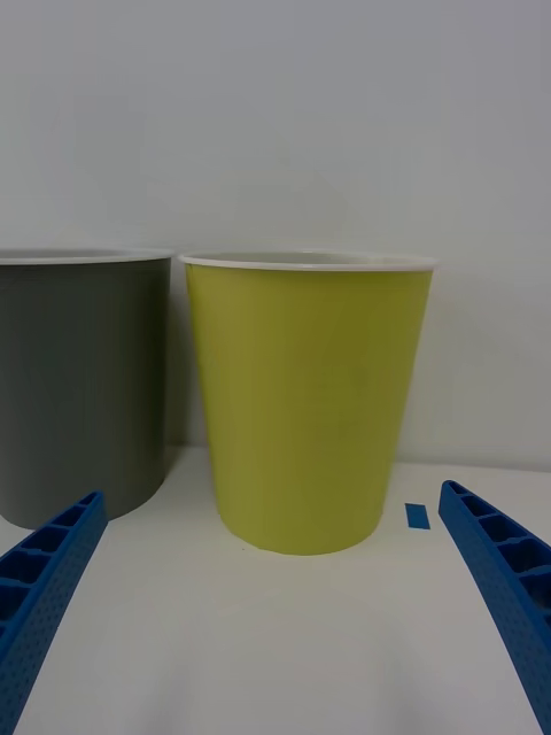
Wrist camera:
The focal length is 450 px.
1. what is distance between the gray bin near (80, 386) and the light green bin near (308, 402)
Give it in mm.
176
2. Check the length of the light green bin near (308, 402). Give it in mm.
278
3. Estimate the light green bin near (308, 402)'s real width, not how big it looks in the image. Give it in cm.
16.2
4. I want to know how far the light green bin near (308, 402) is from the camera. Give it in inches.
12.4
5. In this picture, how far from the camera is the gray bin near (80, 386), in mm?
347
